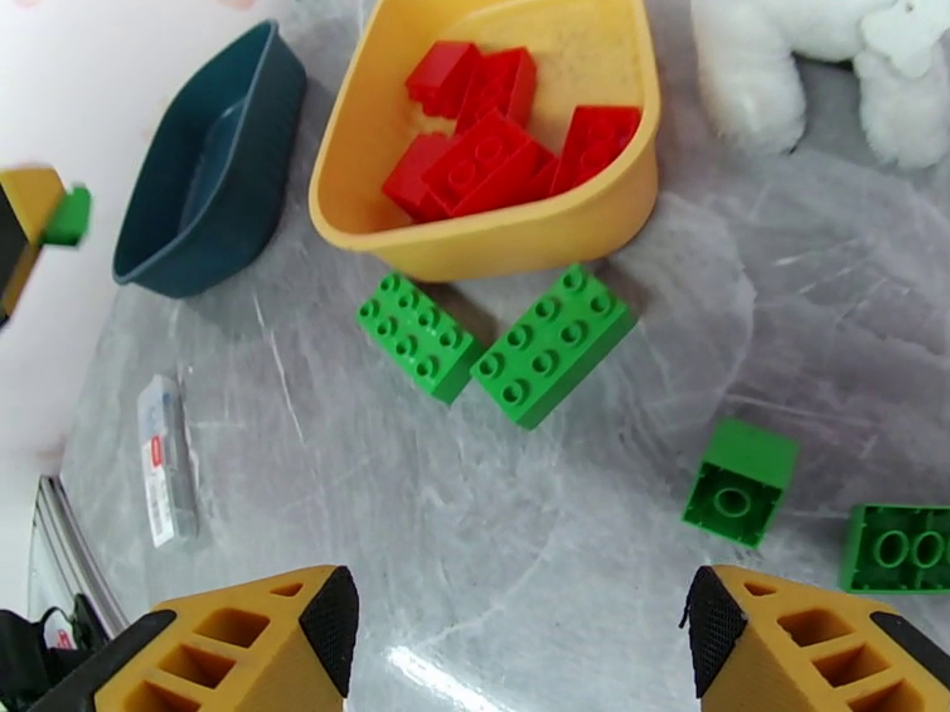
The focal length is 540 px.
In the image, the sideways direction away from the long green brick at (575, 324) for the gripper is left.
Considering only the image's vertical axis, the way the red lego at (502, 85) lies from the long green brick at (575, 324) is up.
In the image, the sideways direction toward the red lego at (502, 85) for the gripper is left.
